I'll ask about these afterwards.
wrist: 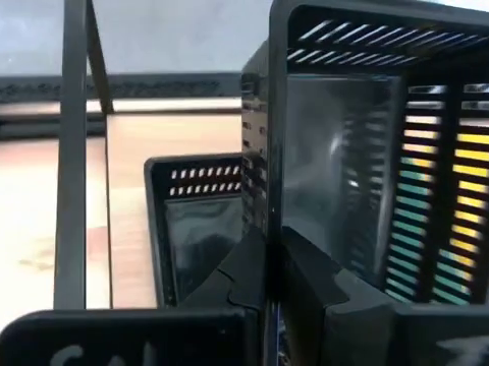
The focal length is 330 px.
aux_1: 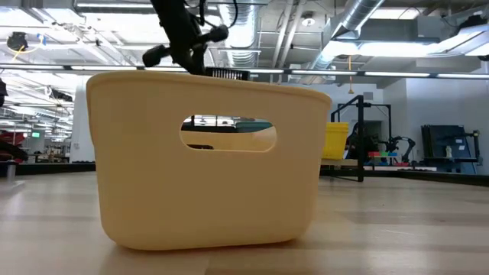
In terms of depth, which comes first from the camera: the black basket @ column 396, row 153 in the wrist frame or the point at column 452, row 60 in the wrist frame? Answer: The point at column 452, row 60 in the wrist frame
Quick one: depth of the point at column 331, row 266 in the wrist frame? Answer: About 76 millimetres
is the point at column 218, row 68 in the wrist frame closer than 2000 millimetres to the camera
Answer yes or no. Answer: Yes
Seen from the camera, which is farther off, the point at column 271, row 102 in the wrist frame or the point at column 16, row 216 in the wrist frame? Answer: The point at column 16, row 216 in the wrist frame
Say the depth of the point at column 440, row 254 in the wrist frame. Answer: About 157 millimetres
